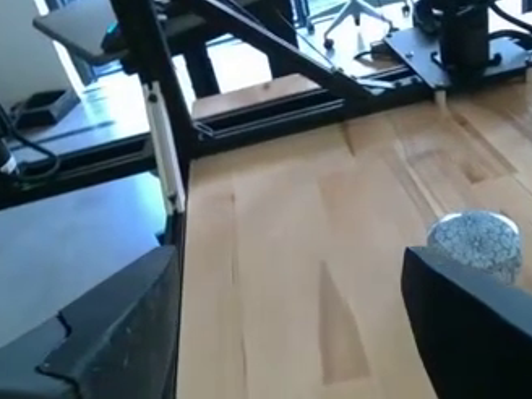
Query: how much to move the arm left or right and up or down so it lines up with the light wooden board located at (307, 393)
In centimeters, please.
Result: 2.6 right / 19.8 down
Query: how far in front of the tool tip is the light wooden board located at (307, 393), along the approach
In centimeters, please.
Result: 17.2
